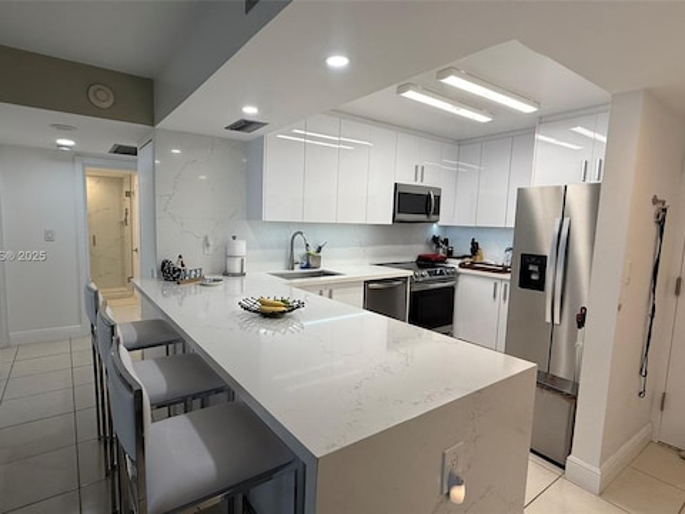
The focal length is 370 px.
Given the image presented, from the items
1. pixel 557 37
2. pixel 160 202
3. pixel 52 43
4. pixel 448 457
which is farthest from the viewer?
pixel 160 202

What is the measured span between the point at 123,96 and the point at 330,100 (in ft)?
5.24

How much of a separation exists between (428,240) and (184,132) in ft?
10.9

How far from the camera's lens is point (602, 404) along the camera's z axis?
2.07 metres

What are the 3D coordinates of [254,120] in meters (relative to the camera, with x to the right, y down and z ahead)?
(-0.62, -0.96, 2.59)

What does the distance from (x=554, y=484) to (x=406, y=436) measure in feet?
5.61

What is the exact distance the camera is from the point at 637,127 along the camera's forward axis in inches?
75.2

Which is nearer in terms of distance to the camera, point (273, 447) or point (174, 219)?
point (273, 447)

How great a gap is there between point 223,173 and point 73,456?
226cm

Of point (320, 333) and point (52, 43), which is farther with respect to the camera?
point (52, 43)

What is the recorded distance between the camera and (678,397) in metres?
2.56

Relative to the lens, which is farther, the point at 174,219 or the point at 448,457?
the point at 174,219

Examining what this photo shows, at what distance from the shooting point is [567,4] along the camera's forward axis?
116 cm

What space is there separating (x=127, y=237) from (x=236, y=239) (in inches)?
162

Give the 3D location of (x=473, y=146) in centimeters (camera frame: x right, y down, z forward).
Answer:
(150, -129, 446)

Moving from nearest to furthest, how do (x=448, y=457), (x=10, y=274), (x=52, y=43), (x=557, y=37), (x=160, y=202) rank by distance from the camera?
1. (x=448, y=457)
2. (x=557, y=37)
3. (x=52, y=43)
4. (x=160, y=202)
5. (x=10, y=274)

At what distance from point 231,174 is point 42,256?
2.37 meters

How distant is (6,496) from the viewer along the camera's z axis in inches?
70.0

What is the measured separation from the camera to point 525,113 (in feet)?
11.0

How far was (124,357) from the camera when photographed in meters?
1.14

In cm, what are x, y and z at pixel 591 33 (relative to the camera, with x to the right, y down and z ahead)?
(85, -77, 134)

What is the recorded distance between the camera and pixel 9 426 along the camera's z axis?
2.35m

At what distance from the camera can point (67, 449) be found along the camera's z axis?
216 centimetres
